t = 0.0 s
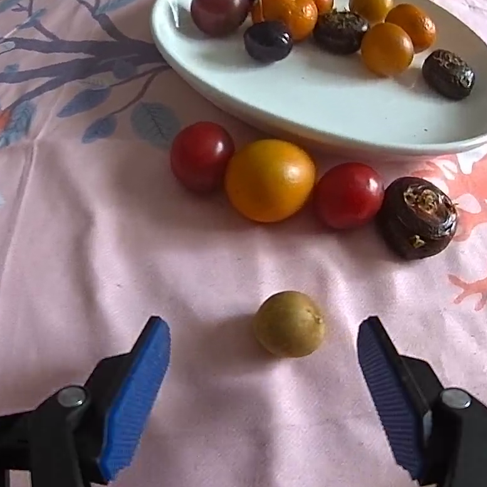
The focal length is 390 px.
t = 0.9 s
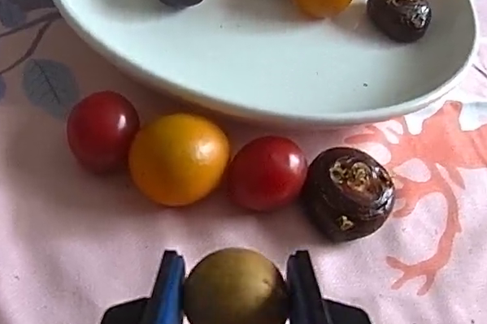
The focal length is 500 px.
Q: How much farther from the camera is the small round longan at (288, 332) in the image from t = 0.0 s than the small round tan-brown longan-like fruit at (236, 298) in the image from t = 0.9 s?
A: 21 mm
